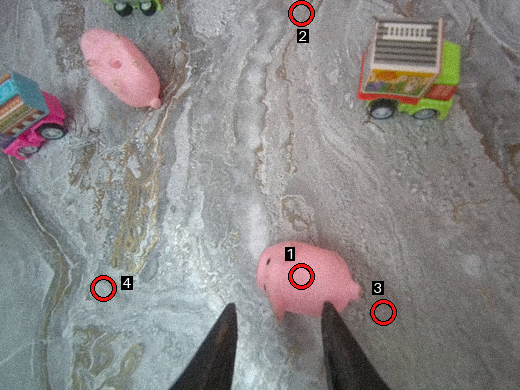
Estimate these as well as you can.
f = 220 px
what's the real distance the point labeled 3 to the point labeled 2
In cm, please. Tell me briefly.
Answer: Somewhere around 18.2 centimetres.
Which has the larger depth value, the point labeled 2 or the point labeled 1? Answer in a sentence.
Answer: It's the point labeled 2.
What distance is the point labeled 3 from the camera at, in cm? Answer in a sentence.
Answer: The depth is 11.1 centimetres.
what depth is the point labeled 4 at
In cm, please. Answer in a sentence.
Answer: It's 14.8 centimetres away.
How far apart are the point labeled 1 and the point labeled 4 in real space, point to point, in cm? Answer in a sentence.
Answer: It comes to 13.1 centimetres.
